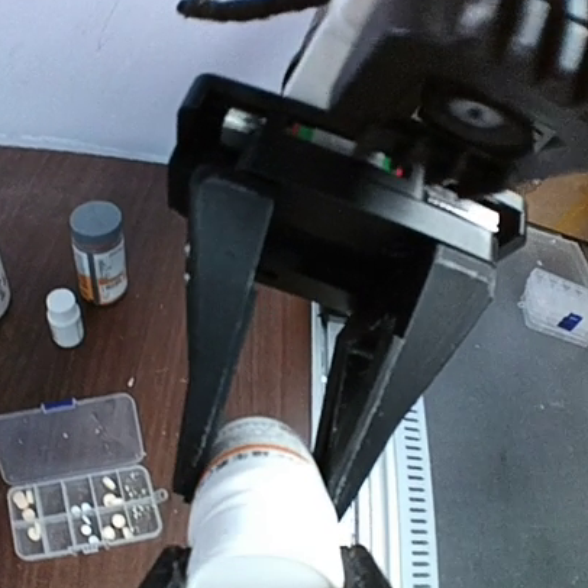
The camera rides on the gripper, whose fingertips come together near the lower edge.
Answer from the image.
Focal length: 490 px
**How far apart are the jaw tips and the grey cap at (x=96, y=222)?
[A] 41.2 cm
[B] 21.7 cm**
[A] 41.2 cm

